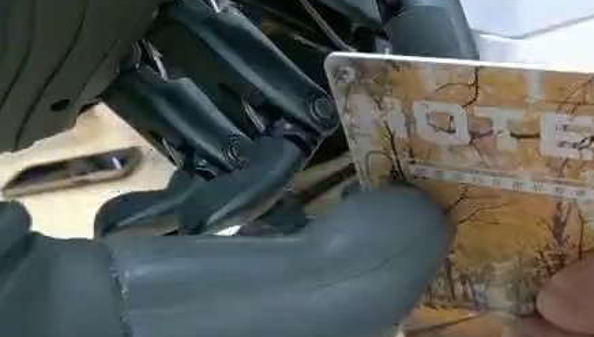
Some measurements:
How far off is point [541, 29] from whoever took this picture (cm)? 19.4 cm
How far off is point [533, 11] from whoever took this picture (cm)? 19.0 cm
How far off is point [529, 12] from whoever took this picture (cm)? 19.0 cm
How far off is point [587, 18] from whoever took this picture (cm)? 20.1 cm
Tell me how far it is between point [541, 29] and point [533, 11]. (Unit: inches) 0.3 in
